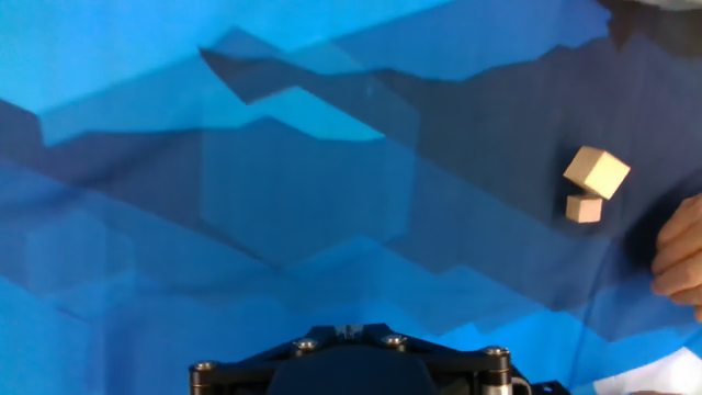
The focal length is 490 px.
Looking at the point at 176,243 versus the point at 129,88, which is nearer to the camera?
the point at 129,88

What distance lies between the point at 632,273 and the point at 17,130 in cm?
52.9

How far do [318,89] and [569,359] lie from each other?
0.35 metres

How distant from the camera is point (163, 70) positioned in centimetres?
36.2

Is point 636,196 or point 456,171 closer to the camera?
point 456,171

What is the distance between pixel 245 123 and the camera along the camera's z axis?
14.96 inches

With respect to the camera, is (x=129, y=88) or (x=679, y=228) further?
(x=679, y=228)

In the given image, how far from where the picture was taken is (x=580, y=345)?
18.80 inches

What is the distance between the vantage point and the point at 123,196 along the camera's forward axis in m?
0.38

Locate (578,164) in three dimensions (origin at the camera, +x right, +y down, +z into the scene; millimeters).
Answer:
(189, -34, 420)

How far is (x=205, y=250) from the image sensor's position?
1.308ft

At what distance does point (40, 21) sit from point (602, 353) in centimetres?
55.2

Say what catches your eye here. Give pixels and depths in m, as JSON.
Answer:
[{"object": "cube", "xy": [597, 172], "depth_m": 0.404}]

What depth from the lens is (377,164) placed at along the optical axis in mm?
404

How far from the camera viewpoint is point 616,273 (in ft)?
1.52

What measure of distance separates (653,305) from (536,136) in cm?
21.3

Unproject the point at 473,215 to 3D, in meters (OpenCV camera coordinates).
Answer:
(0.102, 0.010, 0.428)

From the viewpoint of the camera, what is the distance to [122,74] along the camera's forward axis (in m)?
0.36
